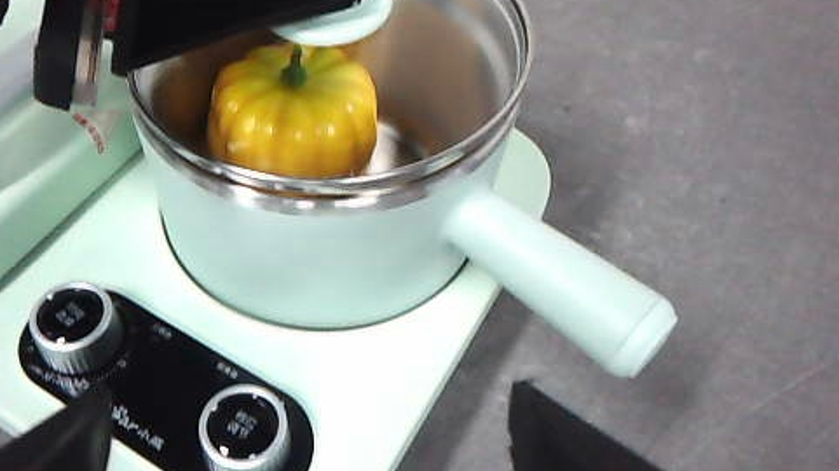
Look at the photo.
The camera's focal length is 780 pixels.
how much further forward from the jaw tips to the yellow-orange pumpkin at <293, 112>
Reply in plain English.
The gripper's remaining advance to be level with the yellow-orange pumpkin at <293, 112> is 23.4 cm.
What is the separation between the fingertips and the steamer at <328, 264>? Reply in plain English.
From the end effector fingertips to the steamer at <328, 264> it is 16.9 cm.
Sideways move to line up with the yellow-orange pumpkin at <293, 112>, please. Reply in plain English.
Measured sideways from the fingers, the position of the yellow-orange pumpkin at <293, 112> is 0.6 cm to the left.
